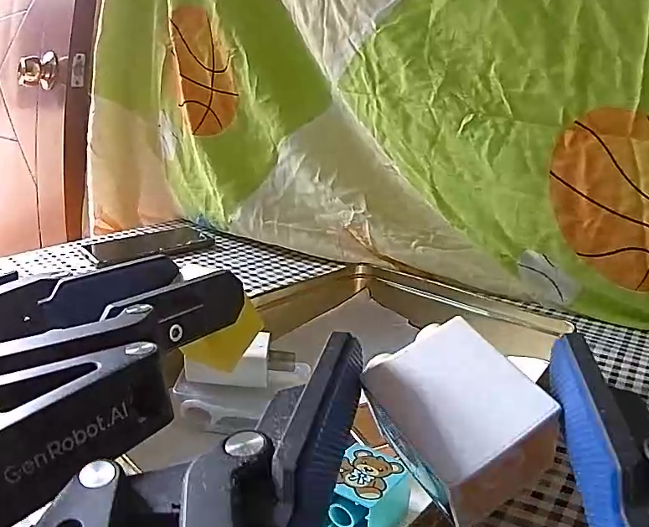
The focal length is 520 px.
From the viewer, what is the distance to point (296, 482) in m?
0.075

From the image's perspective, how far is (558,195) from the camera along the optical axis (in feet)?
1.358

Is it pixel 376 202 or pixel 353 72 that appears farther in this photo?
pixel 376 202

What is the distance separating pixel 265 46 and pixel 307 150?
0.135m

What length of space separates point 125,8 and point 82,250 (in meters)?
0.356

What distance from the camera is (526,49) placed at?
15.61 inches

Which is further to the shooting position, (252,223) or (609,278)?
(252,223)

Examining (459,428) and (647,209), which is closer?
(459,428)

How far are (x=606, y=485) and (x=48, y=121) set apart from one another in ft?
3.029

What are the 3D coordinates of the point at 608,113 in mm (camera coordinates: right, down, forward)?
(236, -126, 373)

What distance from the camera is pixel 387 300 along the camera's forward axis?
44.0 cm

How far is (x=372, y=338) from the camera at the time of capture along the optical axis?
15.79 inches

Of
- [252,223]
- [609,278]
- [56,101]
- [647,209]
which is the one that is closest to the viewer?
[647,209]

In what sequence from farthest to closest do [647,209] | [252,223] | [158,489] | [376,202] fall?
[252,223]
[376,202]
[647,209]
[158,489]

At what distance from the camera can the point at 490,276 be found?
498mm

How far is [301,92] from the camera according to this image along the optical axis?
1.820 ft

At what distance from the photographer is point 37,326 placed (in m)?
0.156

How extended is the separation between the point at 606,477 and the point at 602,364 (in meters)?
0.354

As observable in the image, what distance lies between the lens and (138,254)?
0.555m

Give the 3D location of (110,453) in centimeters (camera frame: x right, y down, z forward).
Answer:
(-4.6, 3.9, 9.5)

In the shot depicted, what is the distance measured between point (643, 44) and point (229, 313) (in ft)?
1.288

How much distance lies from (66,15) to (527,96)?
0.729m

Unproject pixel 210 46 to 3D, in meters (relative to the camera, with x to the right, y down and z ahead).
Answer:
(-0.153, -0.260, 0.592)
